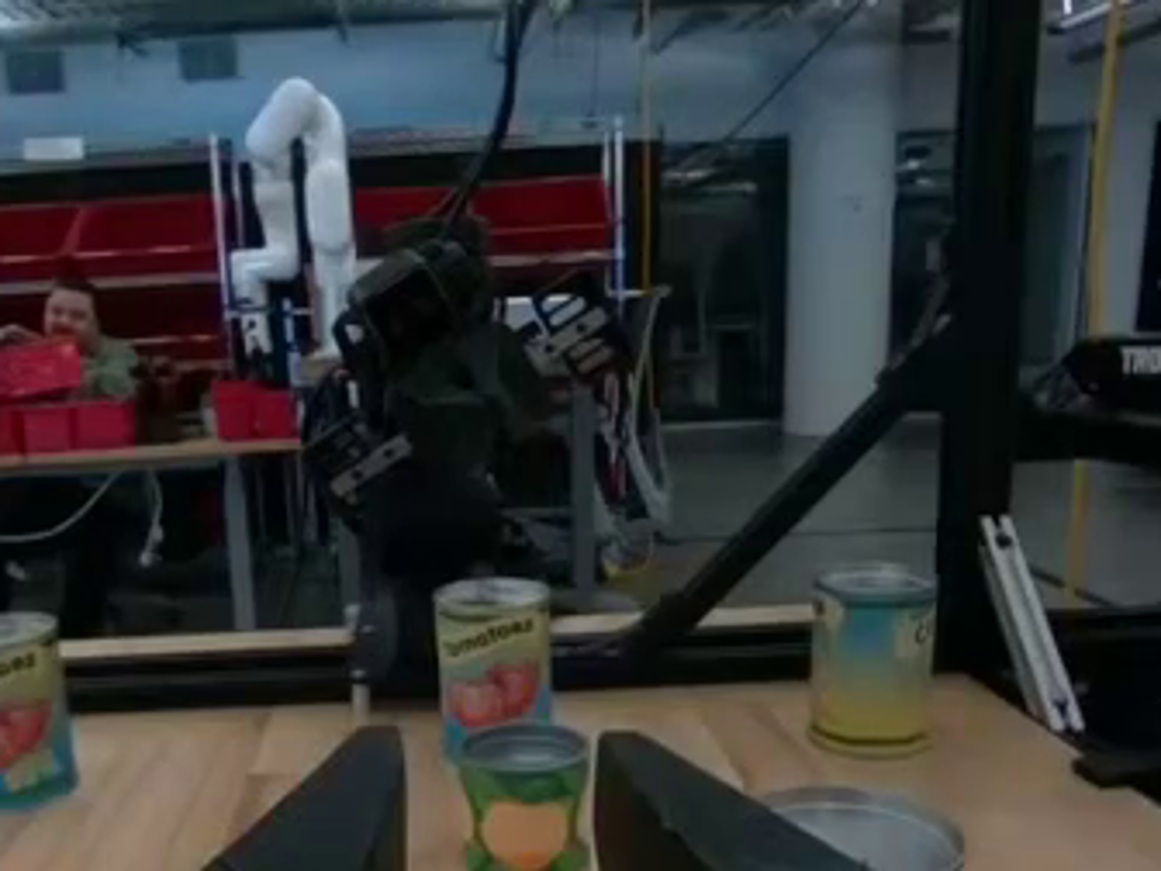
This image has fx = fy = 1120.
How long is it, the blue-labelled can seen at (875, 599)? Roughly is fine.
11 cm
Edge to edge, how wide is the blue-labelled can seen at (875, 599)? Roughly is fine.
6 cm
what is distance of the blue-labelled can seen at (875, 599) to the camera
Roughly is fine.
63 cm
